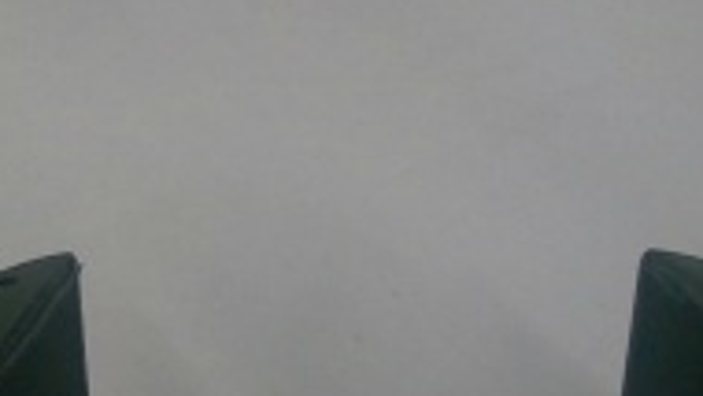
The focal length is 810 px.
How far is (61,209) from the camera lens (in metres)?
0.17

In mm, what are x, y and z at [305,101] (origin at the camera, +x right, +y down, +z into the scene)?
(-12, -23, 200)

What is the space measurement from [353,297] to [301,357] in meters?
0.02

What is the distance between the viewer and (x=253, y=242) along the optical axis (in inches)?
6.68

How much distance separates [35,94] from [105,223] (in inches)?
1.79

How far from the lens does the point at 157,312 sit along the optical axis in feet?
0.51

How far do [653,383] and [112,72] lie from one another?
15.1cm

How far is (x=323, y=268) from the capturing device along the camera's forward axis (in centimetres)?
16.7

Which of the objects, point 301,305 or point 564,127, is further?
point 564,127

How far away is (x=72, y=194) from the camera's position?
17.3 cm

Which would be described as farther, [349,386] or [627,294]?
[627,294]

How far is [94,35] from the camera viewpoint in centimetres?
20.8

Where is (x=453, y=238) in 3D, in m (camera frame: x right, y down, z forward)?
(0.022, 0.009, 0.176)

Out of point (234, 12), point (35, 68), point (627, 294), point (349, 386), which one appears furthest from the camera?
point (234, 12)

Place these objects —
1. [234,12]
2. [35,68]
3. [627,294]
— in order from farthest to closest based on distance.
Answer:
[234,12] > [35,68] > [627,294]

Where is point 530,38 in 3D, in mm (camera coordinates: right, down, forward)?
(48, -43, 224)

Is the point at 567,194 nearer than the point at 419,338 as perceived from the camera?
No

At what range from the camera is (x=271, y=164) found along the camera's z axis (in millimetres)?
185

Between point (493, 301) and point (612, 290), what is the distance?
26 mm

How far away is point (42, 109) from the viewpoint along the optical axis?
0.619ft

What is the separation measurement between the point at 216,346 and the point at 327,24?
10.3 centimetres

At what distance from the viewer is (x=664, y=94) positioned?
0.21m

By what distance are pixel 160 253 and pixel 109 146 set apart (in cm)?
3.4
